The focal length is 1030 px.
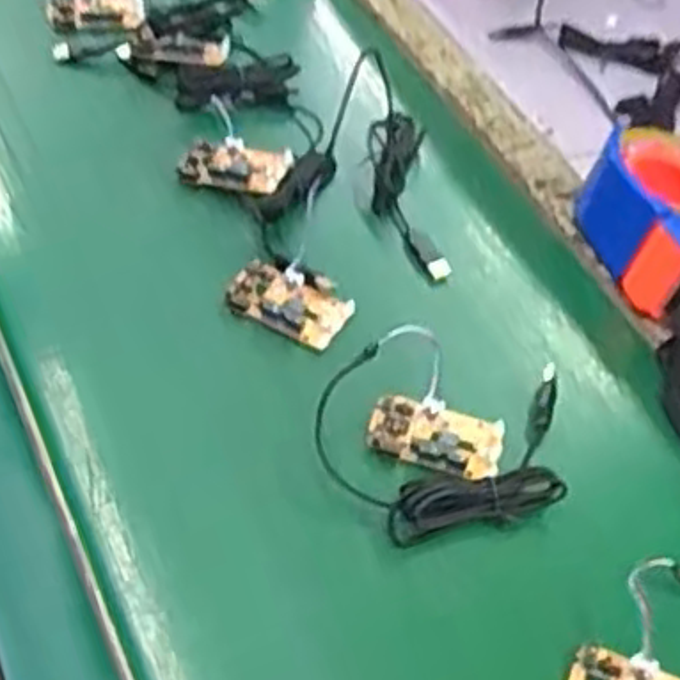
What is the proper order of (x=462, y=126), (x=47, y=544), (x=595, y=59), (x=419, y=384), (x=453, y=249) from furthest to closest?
(x=595, y=59) > (x=462, y=126) > (x=453, y=249) > (x=419, y=384) > (x=47, y=544)

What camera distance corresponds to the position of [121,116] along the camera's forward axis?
0.86 m

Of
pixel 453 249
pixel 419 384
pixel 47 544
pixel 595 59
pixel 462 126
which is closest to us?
pixel 47 544

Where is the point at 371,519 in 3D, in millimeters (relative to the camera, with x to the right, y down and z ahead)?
(18, 102, 585)

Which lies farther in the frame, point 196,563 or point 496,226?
point 496,226

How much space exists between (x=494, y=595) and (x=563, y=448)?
11.6cm

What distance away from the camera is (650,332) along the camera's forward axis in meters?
0.72

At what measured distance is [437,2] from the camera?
103.8cm

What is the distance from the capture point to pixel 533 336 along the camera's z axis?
2.305 ft

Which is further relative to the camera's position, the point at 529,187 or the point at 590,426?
the point at 529,187

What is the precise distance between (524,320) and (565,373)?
0.05 meters

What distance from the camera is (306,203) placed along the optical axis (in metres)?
0.75

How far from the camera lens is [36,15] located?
0.90m

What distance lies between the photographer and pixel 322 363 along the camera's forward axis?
66.3cm

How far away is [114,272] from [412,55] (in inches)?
12.44

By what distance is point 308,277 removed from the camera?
0.70 meters

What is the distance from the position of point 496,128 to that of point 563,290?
0.18 meters

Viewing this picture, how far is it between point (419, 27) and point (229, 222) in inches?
12.80

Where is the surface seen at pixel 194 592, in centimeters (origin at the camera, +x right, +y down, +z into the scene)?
(-8.4, 14.6, 58.7)

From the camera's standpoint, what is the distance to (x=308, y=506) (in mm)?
591

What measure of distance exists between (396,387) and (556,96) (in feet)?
1.43

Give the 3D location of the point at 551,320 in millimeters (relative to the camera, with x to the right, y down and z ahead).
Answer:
(144, -13, 716)

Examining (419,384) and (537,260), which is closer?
(419,384)
